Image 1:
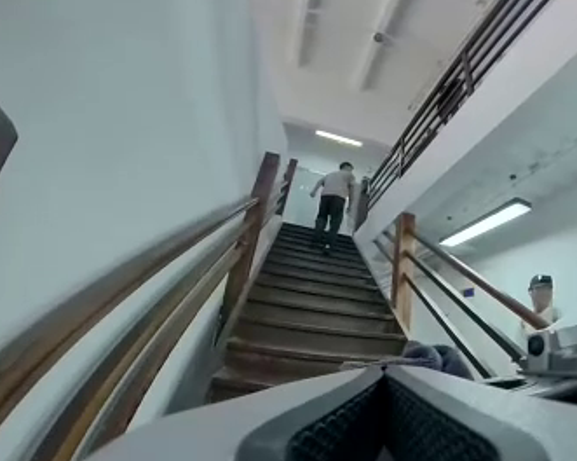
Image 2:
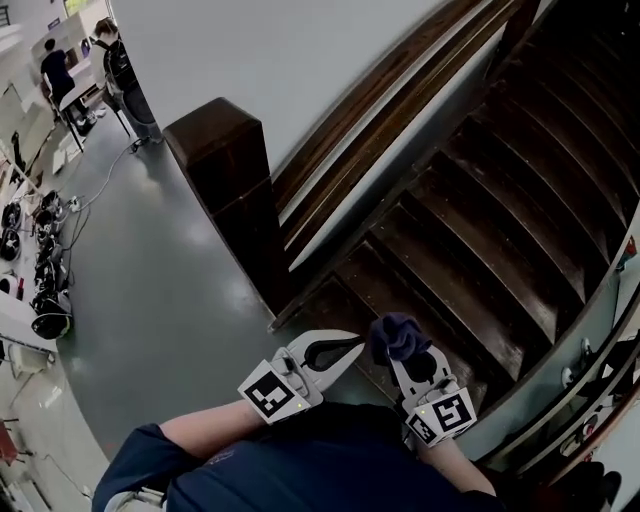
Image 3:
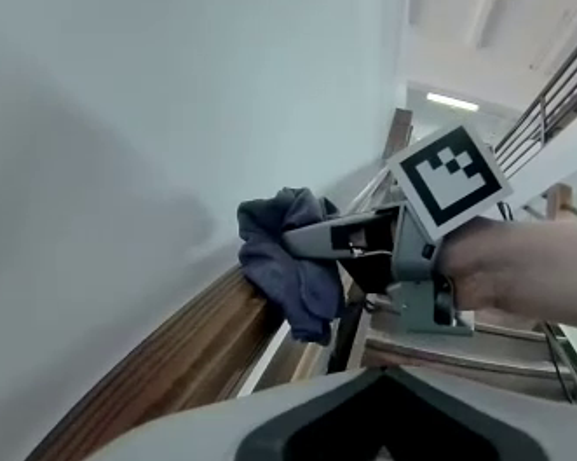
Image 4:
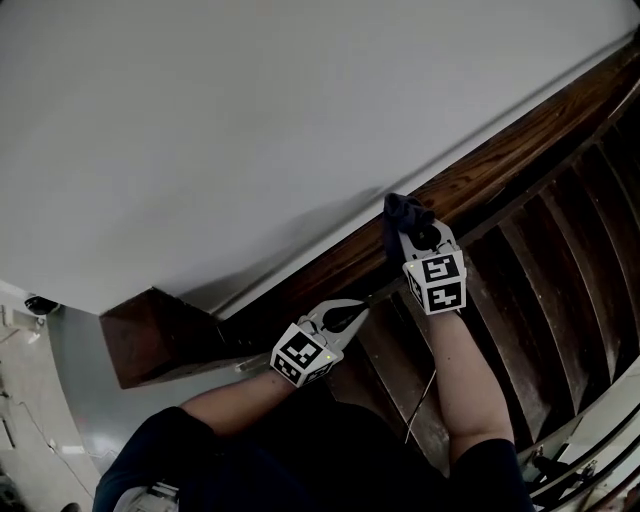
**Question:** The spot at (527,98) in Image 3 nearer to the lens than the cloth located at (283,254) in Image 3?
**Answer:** no

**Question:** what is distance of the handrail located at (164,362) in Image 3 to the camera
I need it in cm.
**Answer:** 15

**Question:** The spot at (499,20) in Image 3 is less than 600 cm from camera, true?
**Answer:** yes

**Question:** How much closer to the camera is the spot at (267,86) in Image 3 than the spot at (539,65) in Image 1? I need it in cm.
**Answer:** 53

